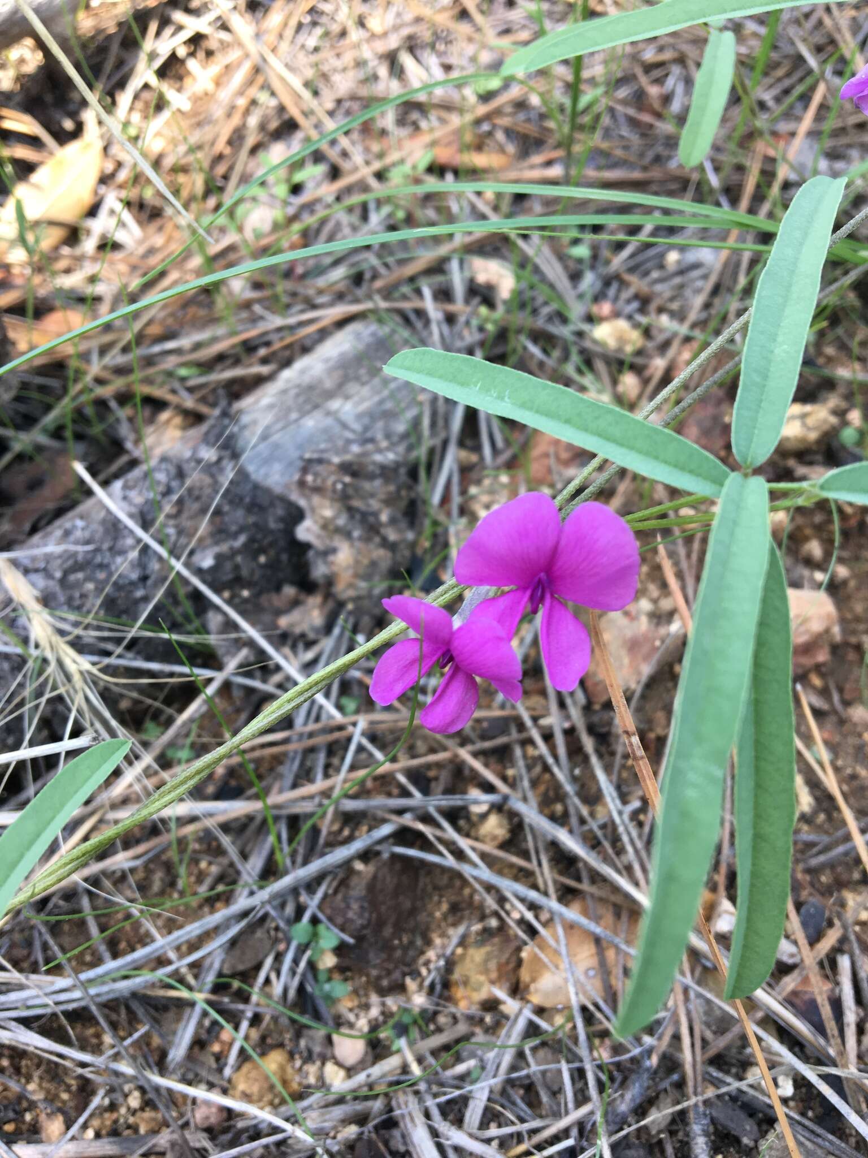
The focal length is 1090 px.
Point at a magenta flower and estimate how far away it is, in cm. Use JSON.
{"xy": [552, 572], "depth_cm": 12.7}
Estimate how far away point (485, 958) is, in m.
0.165
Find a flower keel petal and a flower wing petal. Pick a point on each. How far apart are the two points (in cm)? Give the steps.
Flower keel petal: at (564, 645), depth ≈ 12.4 cm
Flower wing petal: at (511, 543), depth ≈ 12.1 cm
Difference across the image ≈ 1.3 cm
Depth difference = 12.4 - 12.1 = 0.3 cm
Straight-line distance = √(difference across the image² + depth difference²) = √(1.3² + 0.3²) = 1.3 cm
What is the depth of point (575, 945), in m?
0.163
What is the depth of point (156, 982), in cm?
16.3
